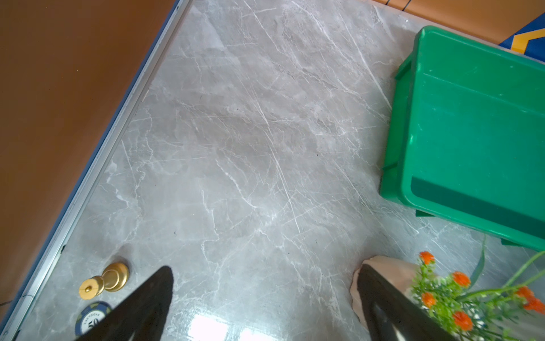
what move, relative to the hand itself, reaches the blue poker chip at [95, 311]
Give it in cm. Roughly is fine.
19 cm left, 15 cm down, 6 cm forward
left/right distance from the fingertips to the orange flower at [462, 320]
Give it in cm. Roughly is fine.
12 cm right
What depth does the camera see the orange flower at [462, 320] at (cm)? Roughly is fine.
11 cm
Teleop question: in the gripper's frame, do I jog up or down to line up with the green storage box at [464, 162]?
Down
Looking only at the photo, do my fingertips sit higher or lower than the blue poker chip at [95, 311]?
Higher
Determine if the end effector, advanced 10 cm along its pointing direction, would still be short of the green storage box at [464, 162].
Yes
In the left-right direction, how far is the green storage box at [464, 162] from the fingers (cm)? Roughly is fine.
30 cm right
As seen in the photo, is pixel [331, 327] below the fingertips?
Yes
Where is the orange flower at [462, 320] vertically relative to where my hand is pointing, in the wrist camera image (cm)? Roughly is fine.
4 cm down
